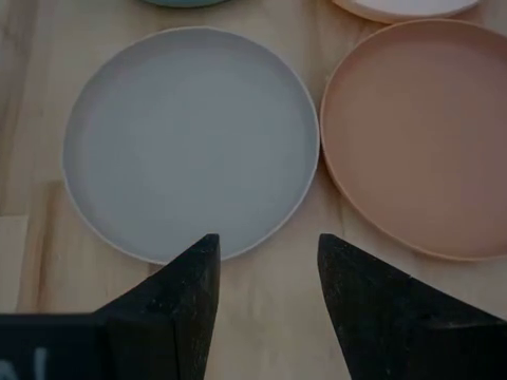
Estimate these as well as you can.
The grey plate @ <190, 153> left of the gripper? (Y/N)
Y.
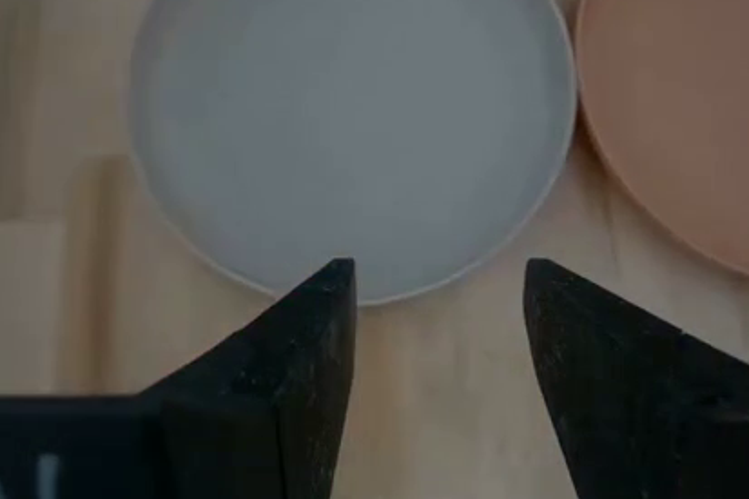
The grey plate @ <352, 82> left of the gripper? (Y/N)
Y.
